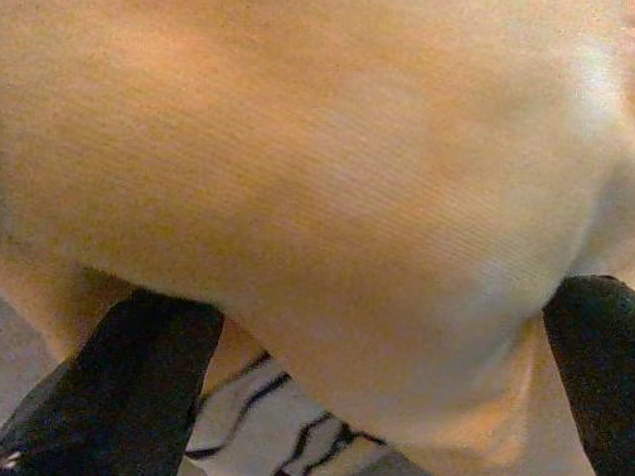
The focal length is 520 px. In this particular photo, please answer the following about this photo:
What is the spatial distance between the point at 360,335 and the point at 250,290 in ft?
0.059

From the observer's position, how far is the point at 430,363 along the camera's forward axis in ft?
0.270

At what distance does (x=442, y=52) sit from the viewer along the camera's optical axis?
60mm

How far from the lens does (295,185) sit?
0.057m

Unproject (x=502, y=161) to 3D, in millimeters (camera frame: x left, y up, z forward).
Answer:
(-24, 10, 65)

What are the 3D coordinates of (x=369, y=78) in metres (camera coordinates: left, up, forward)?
(-0.006, 0.018, 0.058)

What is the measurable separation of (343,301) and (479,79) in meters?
0.032

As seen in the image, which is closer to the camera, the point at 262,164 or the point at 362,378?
the point at 262,164

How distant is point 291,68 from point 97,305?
0.169 ft

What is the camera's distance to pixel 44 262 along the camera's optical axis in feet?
0.256

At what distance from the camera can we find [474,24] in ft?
0.203

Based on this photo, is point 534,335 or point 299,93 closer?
point 299,93

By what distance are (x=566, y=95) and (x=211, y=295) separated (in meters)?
0.055

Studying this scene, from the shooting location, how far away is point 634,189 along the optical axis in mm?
86

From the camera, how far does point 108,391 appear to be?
65mm

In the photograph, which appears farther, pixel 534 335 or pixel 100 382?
pixel 534 335

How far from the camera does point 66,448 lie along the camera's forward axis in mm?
59

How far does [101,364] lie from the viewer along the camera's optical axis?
0.069m

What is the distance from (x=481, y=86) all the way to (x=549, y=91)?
1.2 cm

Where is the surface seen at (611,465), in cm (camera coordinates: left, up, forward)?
(-4.4, -3.4, 7.3)
